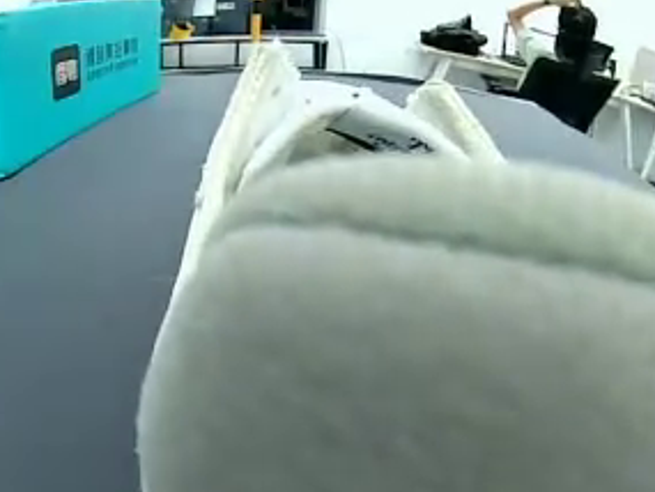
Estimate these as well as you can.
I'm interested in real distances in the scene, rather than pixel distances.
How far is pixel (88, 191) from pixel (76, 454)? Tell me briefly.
Around 25.1 centimetres.
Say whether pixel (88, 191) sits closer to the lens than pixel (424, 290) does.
no
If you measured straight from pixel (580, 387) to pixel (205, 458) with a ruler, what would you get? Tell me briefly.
roughly 3.5 centimetres
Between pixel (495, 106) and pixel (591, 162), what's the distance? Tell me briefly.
My estimate is 26.5 centimetres.
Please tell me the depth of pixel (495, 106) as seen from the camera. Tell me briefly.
It's about 77.4 centimetres away.
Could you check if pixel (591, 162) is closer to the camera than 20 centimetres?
no
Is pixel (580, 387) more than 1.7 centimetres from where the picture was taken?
yes
